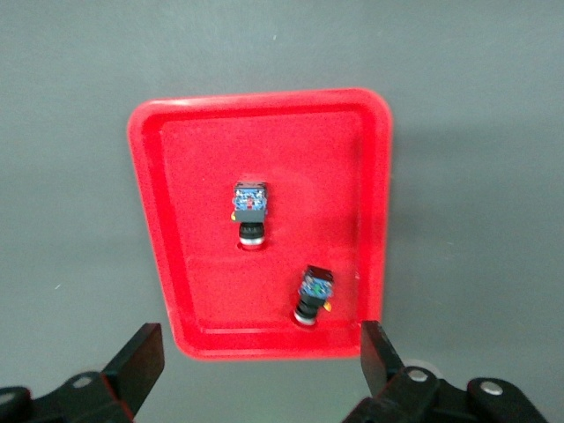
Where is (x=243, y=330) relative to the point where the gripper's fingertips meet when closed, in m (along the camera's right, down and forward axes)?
(-0.046, 0.096, 0.302)

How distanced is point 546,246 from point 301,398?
1.282 ft

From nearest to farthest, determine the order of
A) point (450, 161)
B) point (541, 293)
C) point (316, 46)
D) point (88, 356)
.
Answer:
point (316, 46)
point (450, 161)
point (541, 293)
point (88, 356)

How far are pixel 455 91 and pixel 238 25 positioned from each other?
228 mm

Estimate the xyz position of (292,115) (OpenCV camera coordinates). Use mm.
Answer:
(8, -105, 361)

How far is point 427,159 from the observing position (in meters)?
0.374

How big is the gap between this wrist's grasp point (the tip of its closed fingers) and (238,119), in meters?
0.263

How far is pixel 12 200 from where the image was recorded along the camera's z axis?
41.0 centimetres

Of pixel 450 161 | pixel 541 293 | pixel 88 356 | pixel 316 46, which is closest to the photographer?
pixel 316 46

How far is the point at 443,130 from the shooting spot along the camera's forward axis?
0.362m

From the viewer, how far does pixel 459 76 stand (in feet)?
1.122

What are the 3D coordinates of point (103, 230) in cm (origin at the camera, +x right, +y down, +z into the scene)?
(-22.4, 1.9, 42.0)

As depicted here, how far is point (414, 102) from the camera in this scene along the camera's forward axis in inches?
13.89

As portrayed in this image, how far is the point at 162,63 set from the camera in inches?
13.68

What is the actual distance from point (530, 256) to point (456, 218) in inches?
4.32

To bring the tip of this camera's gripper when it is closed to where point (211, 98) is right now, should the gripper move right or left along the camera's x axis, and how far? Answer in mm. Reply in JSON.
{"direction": "left", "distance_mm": 64}

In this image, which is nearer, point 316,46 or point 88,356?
point 316,46

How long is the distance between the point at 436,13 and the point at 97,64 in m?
0.342

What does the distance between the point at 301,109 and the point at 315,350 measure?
0.992 ft

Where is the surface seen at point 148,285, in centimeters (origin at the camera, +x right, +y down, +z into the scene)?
(-17.9, 9.2, 44.8)

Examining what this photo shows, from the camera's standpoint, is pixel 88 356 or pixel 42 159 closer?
pixel 42 159

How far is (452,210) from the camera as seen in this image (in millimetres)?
394

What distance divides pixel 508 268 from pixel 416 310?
123mm

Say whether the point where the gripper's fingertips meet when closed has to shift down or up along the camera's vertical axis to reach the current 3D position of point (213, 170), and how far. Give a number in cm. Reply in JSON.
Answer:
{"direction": "up", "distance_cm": 11.3}

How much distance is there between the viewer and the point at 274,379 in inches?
19.70

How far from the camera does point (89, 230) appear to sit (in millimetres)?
421

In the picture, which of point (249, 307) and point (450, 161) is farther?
point (249, 307)
